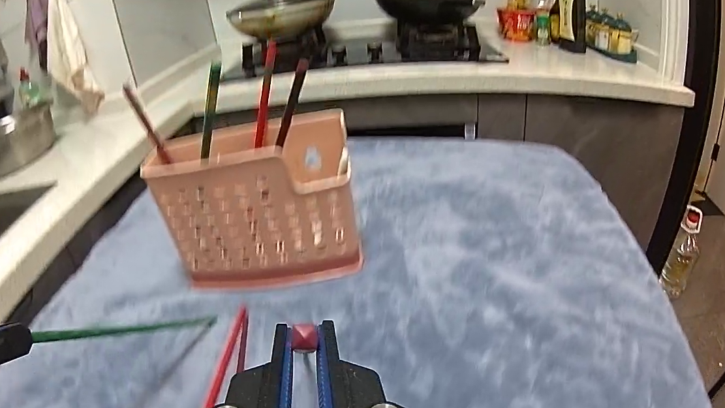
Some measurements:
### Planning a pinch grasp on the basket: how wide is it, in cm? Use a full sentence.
Side to side, the width of the basket is about 17.6 cm.

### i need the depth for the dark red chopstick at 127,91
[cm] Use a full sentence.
Judging by eye, the dark red chopstick at 127,91 is 36.6 cm from the camera.

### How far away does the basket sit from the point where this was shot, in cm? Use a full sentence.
Seen from the camera, the basket lies at a depth of 36.0 cm.

